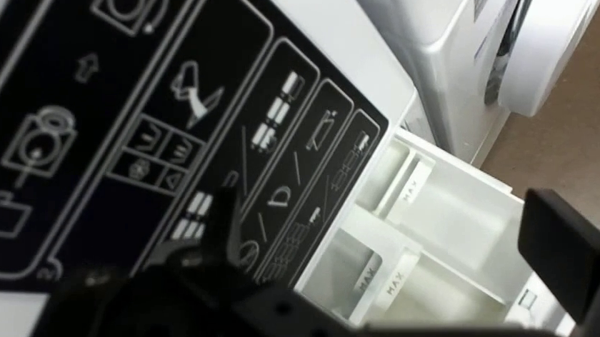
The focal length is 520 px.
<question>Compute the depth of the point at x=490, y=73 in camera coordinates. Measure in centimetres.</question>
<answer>53.3 centimetres</answer>
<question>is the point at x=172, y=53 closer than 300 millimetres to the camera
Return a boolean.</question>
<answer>true</answer>
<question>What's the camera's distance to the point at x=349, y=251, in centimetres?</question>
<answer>32.3 centimetres</answer>
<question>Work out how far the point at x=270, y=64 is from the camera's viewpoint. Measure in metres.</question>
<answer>0.176 metres</answer>
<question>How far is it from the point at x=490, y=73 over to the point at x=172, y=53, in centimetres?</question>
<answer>45.7 centimetres</answer>
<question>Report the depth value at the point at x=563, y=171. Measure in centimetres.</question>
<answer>111.5 centimetres</answer>
